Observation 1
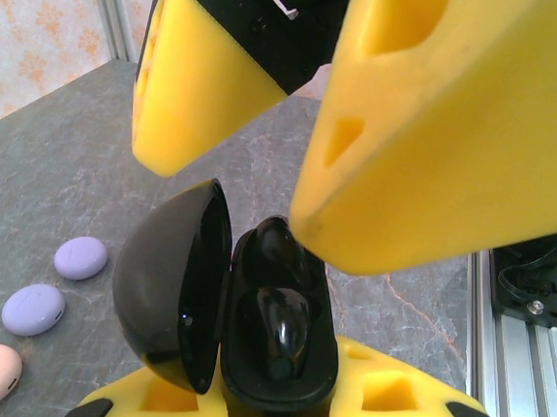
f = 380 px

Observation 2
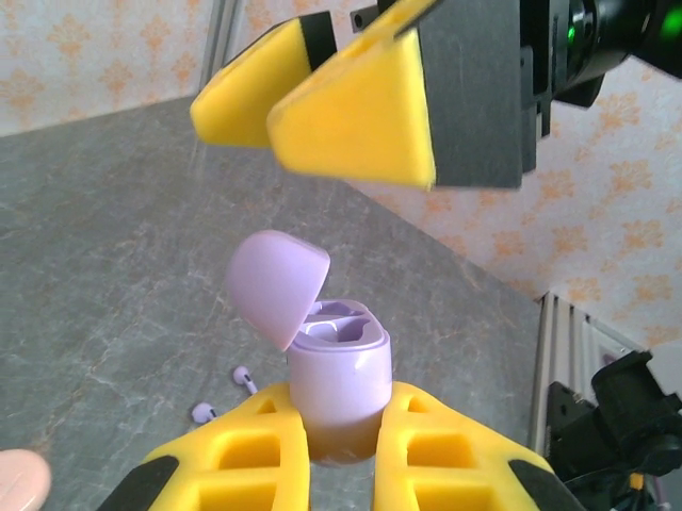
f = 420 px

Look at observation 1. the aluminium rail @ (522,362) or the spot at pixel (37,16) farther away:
the spot at pixel (37,16)
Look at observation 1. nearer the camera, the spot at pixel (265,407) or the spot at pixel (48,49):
the spot at pixel (265,407)
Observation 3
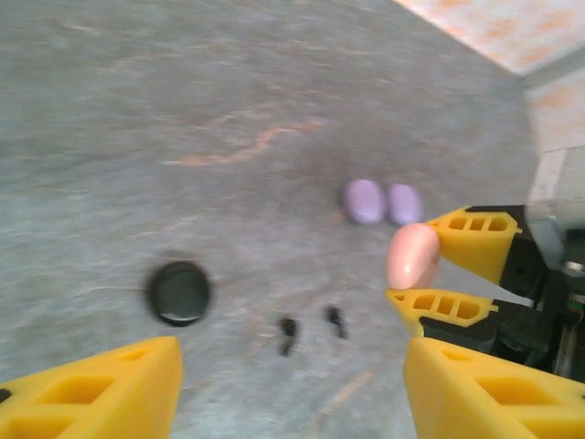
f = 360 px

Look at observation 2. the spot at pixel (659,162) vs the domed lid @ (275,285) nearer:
the domed lid @ (275,285)
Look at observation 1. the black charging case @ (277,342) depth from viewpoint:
5.8 cm
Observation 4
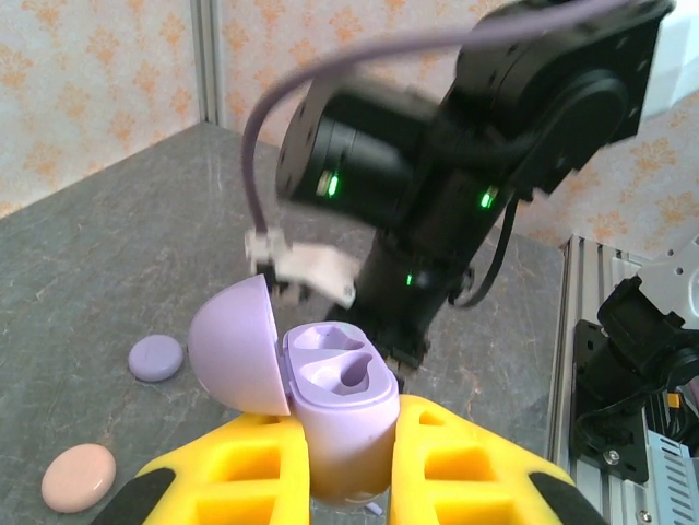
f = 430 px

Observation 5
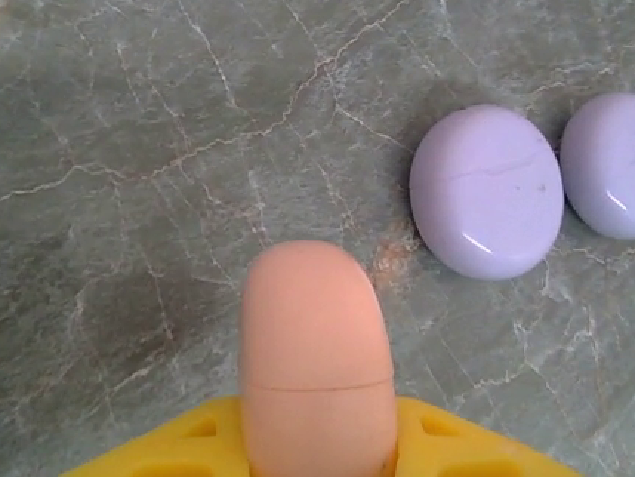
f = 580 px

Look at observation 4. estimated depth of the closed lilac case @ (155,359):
41.0 cm
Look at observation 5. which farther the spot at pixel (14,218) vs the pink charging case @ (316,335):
the spot at pixel (14,218)
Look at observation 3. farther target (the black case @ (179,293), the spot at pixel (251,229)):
the spot at pixel (251,229)
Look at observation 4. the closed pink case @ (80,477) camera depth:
32.5 cm
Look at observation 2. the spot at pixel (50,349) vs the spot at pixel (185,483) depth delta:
28.7 cm
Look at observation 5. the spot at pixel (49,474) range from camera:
11.7 cm
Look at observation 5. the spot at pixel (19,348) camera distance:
11.6 cm
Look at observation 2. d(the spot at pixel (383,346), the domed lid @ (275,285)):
2.2 cm
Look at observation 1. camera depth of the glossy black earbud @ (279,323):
5.9 cm
